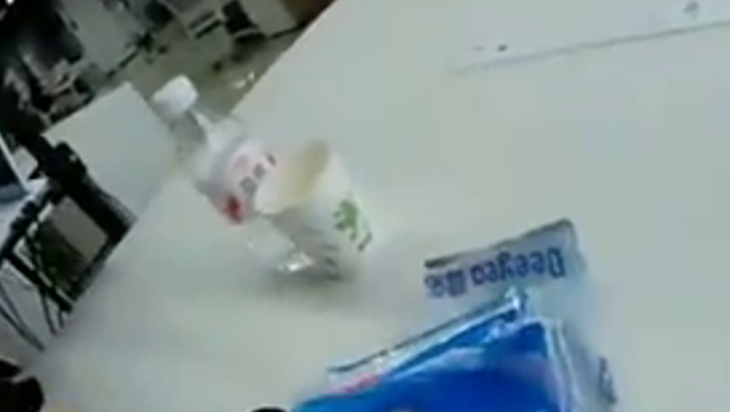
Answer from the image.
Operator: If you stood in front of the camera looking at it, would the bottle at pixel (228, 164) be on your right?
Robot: yes
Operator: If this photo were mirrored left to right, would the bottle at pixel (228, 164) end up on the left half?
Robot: no
